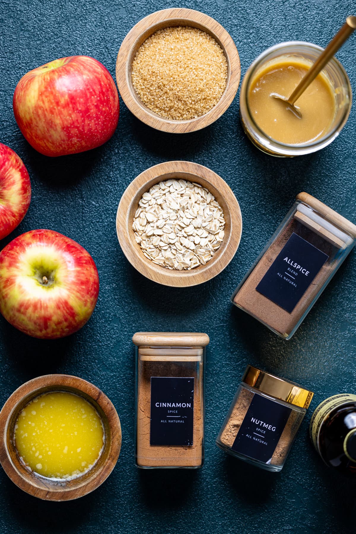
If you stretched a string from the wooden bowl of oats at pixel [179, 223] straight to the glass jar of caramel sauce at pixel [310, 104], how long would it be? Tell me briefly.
Just about 13.3 centimeters.

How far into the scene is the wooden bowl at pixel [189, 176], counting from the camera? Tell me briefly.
51.5 centimeters.

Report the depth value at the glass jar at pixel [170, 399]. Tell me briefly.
Depth: 49.3 centimeters.

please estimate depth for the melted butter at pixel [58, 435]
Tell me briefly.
That's 50.5 centimeters.

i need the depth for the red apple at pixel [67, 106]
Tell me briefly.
The red apple at pixel [67, 106] sits about 48.1 centimeters away.

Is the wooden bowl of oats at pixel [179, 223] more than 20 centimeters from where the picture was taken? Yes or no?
Yes.

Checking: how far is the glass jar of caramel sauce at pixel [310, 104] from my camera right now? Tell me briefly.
49.7 centimeters or so.

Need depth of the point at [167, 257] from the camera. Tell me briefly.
About 51.2 centimeters from the camera.

